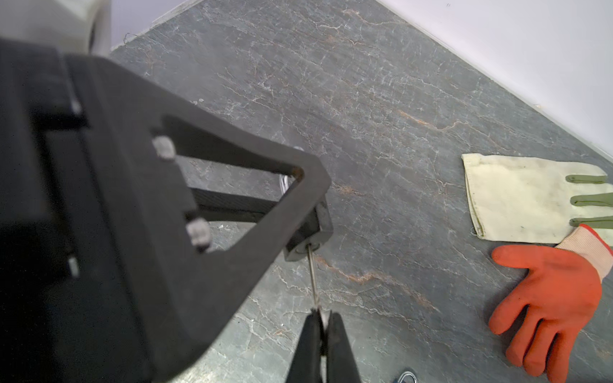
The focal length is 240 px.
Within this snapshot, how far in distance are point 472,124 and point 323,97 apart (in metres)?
0.262

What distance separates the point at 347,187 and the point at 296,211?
273 millimetres

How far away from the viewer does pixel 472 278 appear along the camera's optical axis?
0.312 metres

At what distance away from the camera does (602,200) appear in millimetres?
352

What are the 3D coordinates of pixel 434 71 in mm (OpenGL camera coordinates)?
(242, 211, -440)

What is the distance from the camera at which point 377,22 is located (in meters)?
0.475

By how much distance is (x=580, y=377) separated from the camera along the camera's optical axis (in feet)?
0.910

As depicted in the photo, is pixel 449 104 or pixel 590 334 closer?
pixel 590 334

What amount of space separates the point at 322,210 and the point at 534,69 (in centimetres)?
55.8

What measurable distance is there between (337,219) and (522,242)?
0.879 feet

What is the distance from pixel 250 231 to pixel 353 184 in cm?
29.8

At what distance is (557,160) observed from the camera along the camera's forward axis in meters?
0.389

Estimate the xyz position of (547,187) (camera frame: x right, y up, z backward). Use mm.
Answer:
(372, 5, -351)

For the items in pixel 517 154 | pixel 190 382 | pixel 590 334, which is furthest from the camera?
pixel 517 154

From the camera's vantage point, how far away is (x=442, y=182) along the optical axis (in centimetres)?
35.9

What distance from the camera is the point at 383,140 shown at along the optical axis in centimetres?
37.9

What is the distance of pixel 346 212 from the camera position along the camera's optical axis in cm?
33.3

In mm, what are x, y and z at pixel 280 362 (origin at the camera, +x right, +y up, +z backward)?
(-28, -176, -270)

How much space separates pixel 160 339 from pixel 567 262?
0.470 meters

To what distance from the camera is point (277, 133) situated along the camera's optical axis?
1.216 feet

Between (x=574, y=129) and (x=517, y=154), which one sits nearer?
(x=517, y=154)

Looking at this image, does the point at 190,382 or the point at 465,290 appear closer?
the point at 190,382

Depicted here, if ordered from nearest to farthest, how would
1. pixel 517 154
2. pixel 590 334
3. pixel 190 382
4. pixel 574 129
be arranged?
pixel 190 382 < pixel 590 334 < pixel 517 154 < pixel 574 129
